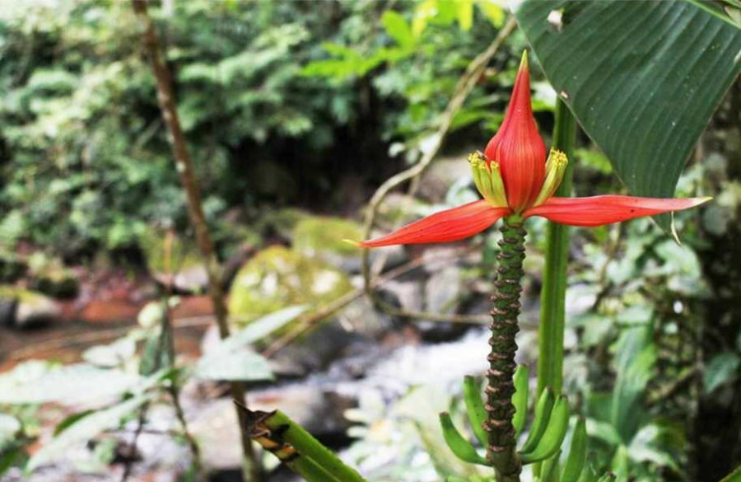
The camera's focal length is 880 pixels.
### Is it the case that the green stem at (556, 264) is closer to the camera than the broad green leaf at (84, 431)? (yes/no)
Yes

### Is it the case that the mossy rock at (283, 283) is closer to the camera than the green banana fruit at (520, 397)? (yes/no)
No

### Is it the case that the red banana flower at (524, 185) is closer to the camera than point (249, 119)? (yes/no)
Yes

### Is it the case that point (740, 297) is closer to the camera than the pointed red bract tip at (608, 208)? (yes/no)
No

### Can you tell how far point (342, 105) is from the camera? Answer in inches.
248.8

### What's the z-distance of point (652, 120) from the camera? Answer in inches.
26.6

